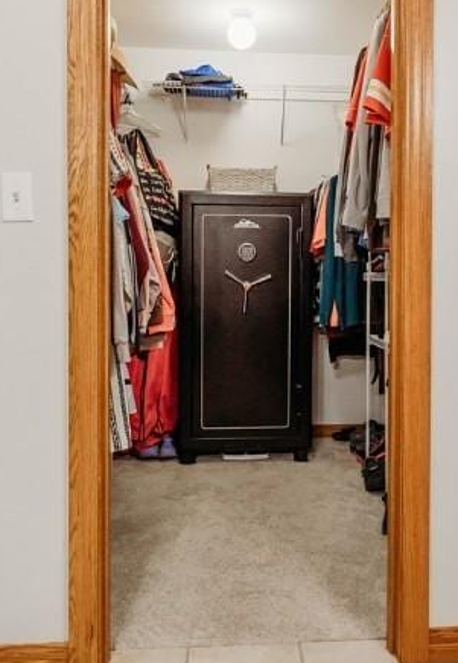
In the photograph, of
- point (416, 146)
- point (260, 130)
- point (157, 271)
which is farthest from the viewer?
point (260, 130)

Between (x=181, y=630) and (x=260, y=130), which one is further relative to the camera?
(x=260, y=130)

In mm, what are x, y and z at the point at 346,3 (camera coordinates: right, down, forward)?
(609, -1702, 3334)

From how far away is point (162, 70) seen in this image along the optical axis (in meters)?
4.11

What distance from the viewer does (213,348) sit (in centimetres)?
360

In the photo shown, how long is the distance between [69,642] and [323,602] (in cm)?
76

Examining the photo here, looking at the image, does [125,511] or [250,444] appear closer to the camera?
[125,511]

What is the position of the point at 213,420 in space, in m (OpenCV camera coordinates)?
(-0.08, 0.48, 3.64)

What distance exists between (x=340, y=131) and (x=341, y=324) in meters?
1.47

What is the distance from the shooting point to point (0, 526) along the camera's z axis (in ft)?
5.45

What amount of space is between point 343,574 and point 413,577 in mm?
594

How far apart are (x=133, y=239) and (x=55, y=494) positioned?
1069 millimetres

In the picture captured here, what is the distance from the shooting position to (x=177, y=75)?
3.85 metres

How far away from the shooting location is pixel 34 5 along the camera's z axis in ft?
5.16

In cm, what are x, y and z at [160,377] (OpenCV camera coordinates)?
(-38, 26, 377)

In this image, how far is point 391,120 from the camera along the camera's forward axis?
1644 mm

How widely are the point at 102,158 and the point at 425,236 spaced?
82cm

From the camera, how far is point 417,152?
5.26 ft

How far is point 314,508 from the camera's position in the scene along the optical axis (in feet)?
9.47

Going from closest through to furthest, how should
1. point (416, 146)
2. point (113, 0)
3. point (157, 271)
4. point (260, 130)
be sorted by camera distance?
1. point (416, 146)
2. point (157, 271)
3. point (113, 0)
4. point (260, 130)

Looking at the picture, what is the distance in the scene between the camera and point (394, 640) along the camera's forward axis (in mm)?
1720

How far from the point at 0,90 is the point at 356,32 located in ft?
8.97

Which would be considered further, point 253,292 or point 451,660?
point 253,292
